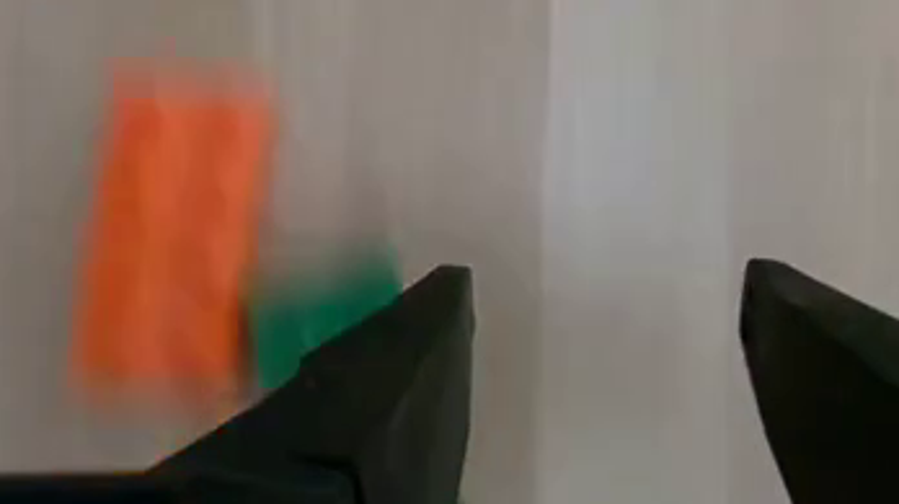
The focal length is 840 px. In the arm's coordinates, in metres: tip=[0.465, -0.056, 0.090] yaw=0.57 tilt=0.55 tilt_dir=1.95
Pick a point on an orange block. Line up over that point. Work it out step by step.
Orange block: at (171, 226)
Spot straight below the gripper: (529, 302)
Offset right in the image ≈ -0.076 m
Offset up in the image ≈ 0.014 m
Image right, in the arm's axes = (cos(yaw), sin(yaw)) = (cos(0.57), sin(0.57)) = (0.842, 0.540)
Image up, in the arm's axes = (-sin(yaw), cos(yaw)) = (-0.540, 0.842)
Move = offset right × image right + offset up × image up = -0.076 × (0.842, 0.540) + 0.014 × (-0.540, 0.842) = (-0.072, -0.029) m
Target = tip + move = (0.465, -0.056) + (-0.072, -0.029) = (0.393, -0.085) m
Length of the move = √((-0.072)² + (-0.029)²) = 0.078 m
Already lined up (within 0.02 m)? 0.078 ≥ 0.02, so no
